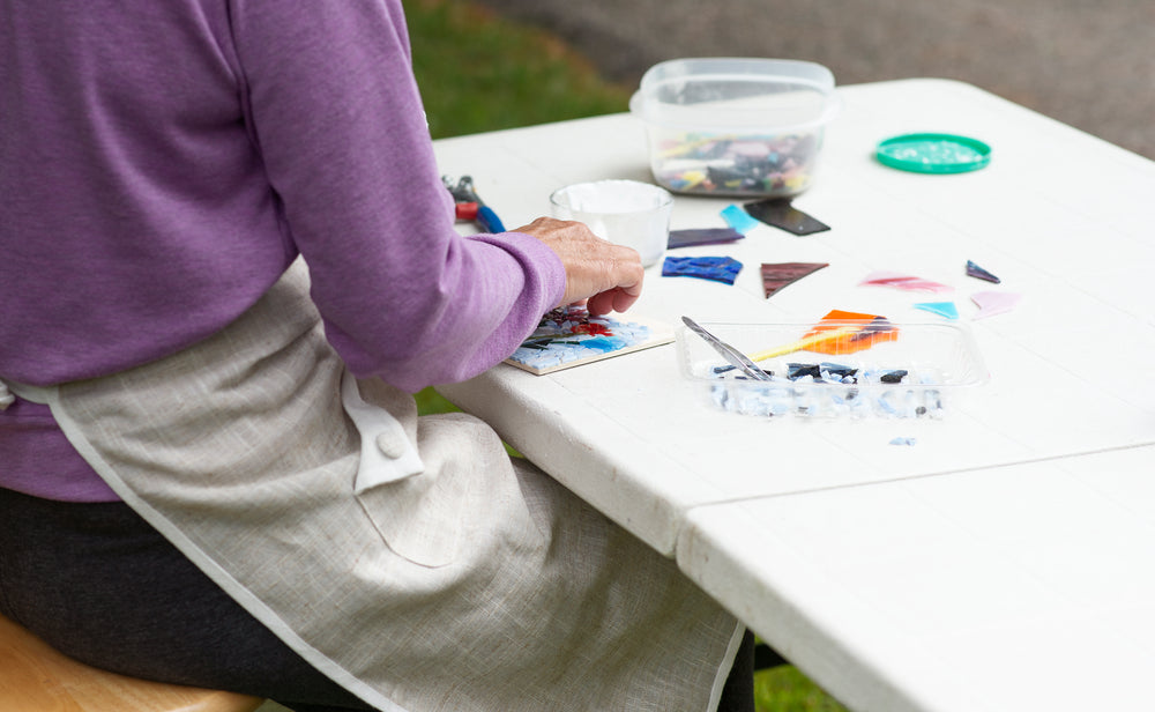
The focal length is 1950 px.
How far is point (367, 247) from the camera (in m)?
1.265
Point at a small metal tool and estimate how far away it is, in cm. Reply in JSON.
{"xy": [728, 351], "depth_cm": 144.0}
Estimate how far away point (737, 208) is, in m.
1.743
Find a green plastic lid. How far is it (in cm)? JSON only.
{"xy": [933, 153], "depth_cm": 186.5}
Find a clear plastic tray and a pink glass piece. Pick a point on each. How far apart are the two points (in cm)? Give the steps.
Clear plastic tray: pixel (842, 386), depth ≈ 139.0 cm
Pink glass piece: pixel (904, 282), depth ≈ 157.8 cm
Offset across the image ≈ 11.2 cm
Depth offset = 157.8 − 139.0 = 18.8 cm
Distance = √(offset across the image² + depth offset²) = √(11.2² + 18.8²) = 21.9 cm
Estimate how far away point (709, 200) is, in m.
1.769
